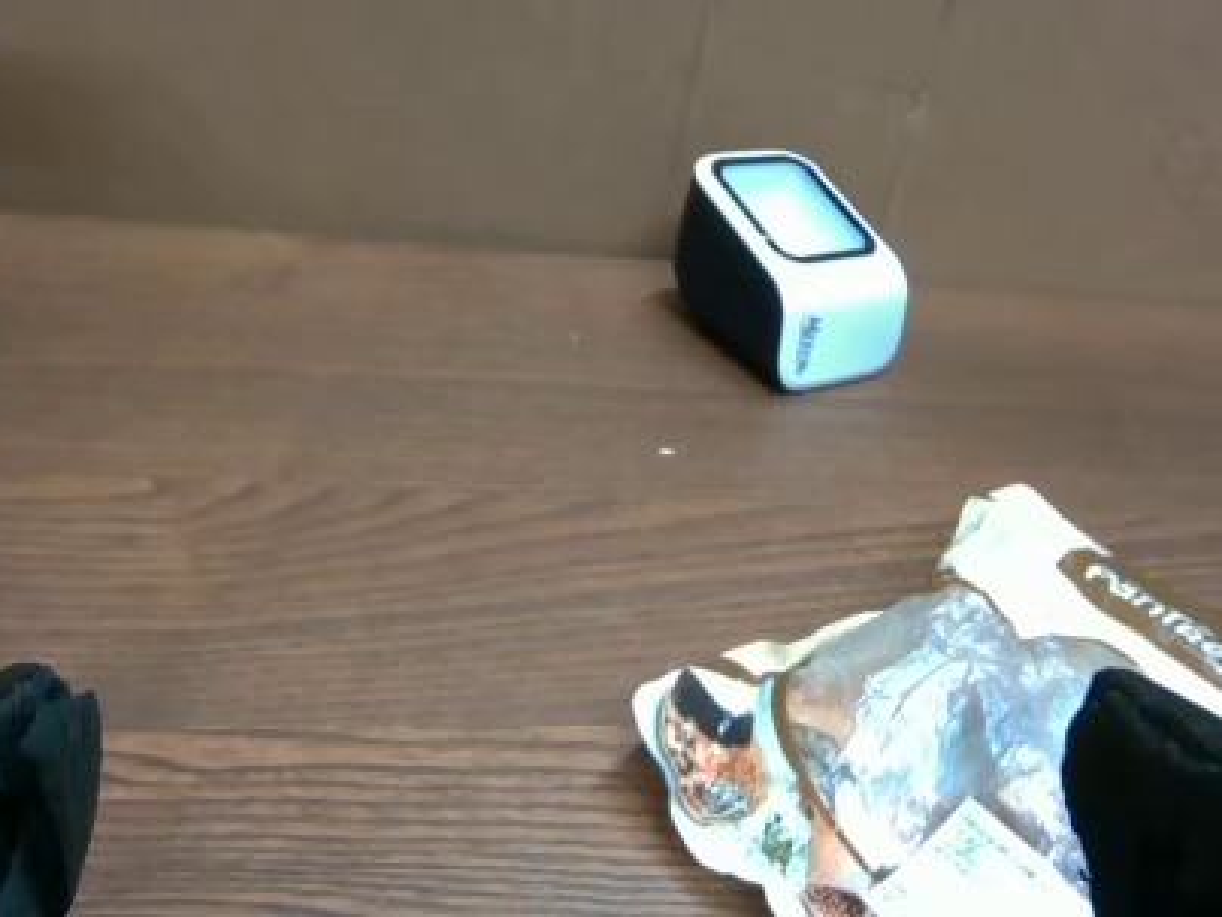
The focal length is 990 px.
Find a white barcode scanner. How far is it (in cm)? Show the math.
Location: (790, 276)
Opposite edges: (693, 181), (881, 370)
Size in the image = sqrt((881 - 693)**2 + (370 - 181)**2) = 267 px
Actual size ~ 14.4 cm
Distance = focal length * actual size / size in the image = 990 * 14.4 / 267 = 53.4 cm
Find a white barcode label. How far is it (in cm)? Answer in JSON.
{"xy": [972, 870], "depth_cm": 24.9}
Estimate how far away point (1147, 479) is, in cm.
48.5
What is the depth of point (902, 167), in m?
0.631
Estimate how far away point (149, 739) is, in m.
0.285
